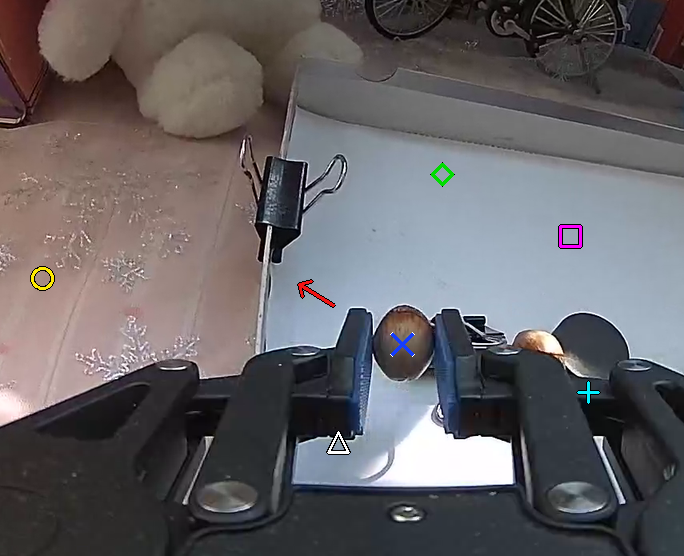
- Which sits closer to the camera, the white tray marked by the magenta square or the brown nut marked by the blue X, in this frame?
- Between the white tray marked by the magenta square and the brown nut marked by the blue X, the one that comes first in depth is the brown nut.
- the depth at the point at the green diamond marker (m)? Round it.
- The distance between the camera and the point at the green diamond marker comes out to 0.28 m.
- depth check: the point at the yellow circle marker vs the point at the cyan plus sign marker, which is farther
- Between the point at the yellow circle marker and the point at the cyan plus sign marker, the object deeper in the scene is the point at the yellow circle marker.
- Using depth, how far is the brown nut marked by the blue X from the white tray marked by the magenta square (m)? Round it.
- In the real scene, the brown nut marked by the blue X and the white tray marked by the magenta square are separated by 0.15 m, point to point.
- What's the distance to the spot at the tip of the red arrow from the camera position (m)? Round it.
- The spot at the tip of the red arrow lies at roughly 0.22 m from the camera.
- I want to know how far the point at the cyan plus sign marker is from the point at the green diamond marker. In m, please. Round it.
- The straight-line distance between the point at the cyan plus sign marker and the point at the green diamond marker is 0.20 m.
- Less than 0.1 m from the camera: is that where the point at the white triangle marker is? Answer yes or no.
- no
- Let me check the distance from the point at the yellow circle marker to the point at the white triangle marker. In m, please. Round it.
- Going straight from the point at the yellow circle marker to the point at the white triangle marker covers 0.12 m.
